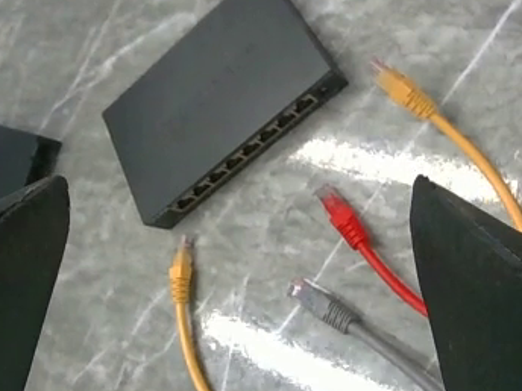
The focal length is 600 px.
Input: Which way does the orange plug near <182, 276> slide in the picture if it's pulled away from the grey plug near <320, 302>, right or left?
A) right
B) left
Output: B
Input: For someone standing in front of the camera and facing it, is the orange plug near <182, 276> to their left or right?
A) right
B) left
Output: A
